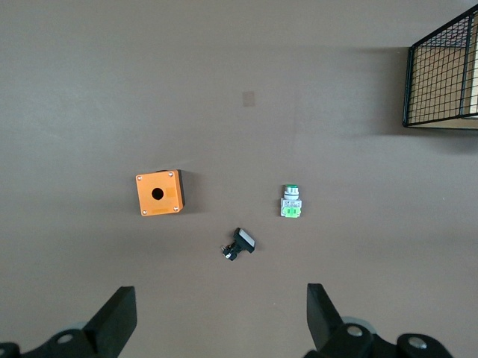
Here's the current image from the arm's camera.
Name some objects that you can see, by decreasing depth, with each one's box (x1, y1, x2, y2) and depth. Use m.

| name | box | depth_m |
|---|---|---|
| orange box | [136, 170, 184, 216] | 0.536 |
| black wire basket | [403, 5, 478, 130] | 0.486 |

